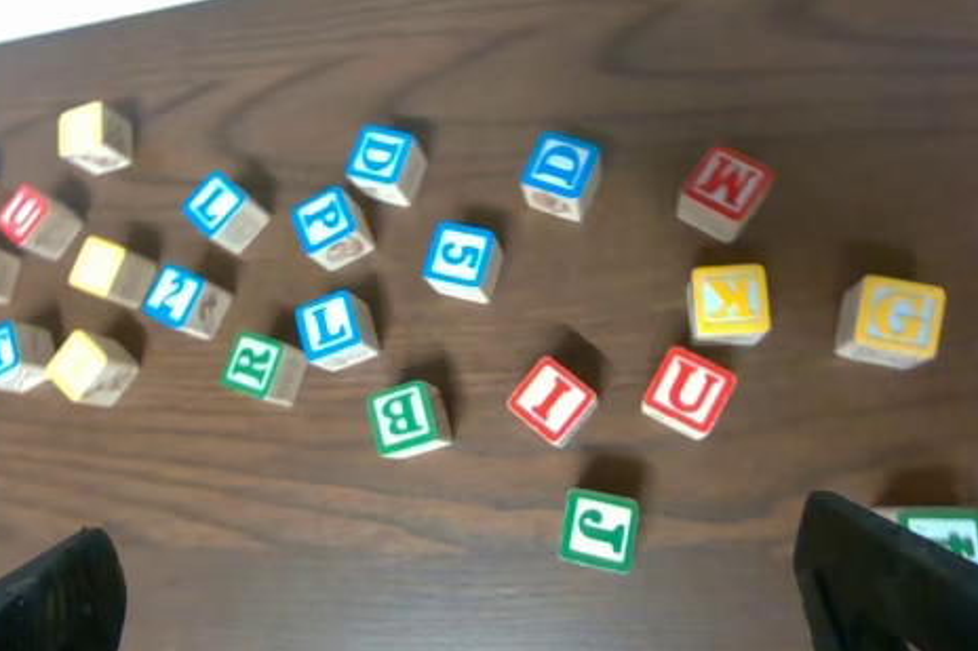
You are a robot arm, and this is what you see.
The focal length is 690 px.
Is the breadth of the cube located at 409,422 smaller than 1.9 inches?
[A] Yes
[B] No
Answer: A
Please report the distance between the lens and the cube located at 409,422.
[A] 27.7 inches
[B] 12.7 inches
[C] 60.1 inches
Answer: B
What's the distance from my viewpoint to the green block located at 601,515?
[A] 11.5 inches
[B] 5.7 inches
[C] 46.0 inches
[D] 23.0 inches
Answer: A
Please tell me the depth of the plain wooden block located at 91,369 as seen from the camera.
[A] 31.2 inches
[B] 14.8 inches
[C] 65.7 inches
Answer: B
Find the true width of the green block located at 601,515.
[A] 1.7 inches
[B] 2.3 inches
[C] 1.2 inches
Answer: C
